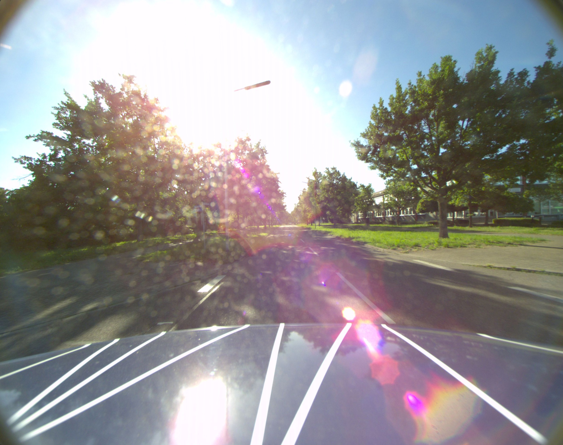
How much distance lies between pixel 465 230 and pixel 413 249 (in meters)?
13.6

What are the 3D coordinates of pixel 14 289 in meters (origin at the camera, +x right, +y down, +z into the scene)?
(-7.49, 1.82, 5.53)

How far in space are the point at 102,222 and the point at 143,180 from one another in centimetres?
551

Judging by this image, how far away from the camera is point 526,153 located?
27.5 feet

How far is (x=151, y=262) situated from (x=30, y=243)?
36.2ft

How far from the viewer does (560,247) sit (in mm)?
9022

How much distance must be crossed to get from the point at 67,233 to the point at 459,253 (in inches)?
925

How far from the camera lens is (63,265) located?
864cm

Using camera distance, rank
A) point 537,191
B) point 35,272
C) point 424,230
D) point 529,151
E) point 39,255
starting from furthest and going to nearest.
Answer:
point 424,230, point 537,191, point 39,255, point 529,151, point 35,272

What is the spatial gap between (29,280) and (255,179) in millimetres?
15198

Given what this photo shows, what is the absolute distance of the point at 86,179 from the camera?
12606 mm

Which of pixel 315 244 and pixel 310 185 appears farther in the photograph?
pixel 310 185

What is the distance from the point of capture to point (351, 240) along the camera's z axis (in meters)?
15.3

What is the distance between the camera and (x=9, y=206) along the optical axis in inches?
502

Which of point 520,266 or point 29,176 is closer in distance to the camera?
point 520,266

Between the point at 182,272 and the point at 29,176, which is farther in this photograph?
the point at 29,176

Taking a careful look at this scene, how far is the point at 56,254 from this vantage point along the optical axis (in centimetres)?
1114

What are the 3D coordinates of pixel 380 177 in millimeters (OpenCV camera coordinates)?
(6422, -3105, 12986)

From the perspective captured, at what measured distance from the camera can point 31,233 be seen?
1191cm

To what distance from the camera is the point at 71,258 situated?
984 centimetres

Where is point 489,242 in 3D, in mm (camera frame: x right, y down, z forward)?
(11135, 975, 10653)

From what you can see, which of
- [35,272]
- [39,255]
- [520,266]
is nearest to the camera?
[520,266]

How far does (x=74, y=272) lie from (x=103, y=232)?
37.8 ft
